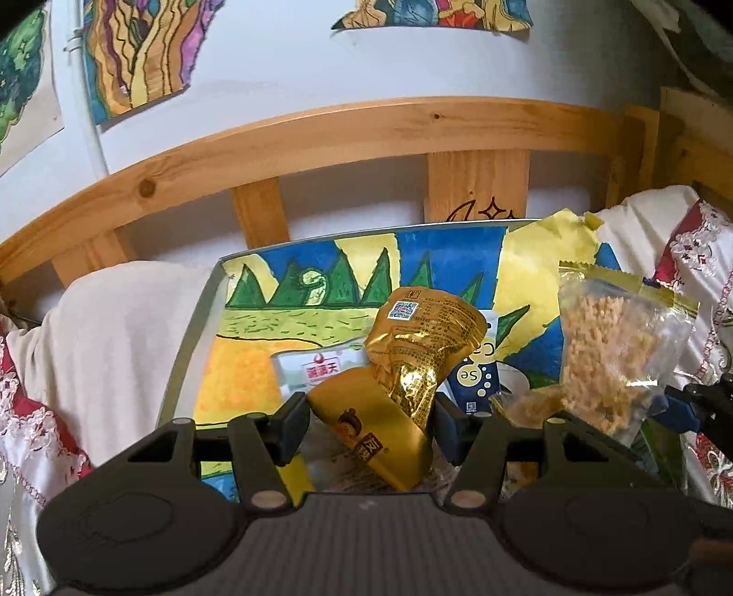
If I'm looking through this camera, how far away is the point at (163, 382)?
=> The camera is 25 cm from the point at (163, 382).
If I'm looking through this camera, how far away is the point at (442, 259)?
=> The camera is 28 cm from the point at (442, 259).
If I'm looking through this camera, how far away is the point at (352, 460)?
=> The camera is 15 cm from the point at (352, 460).
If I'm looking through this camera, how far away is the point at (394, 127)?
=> The camera is 27 cm from the point at (394, 127).
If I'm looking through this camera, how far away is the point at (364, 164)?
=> The camera is 30 cm from the point at (364, 164).
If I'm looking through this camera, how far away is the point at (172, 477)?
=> The camera is 6 cm from the point at (172, 477).
